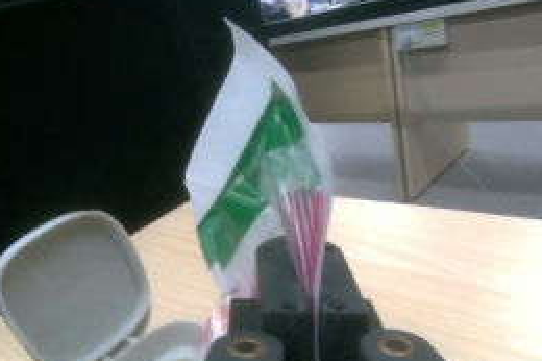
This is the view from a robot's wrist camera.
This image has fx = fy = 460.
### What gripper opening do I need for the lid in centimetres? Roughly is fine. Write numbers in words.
Seven centimetres

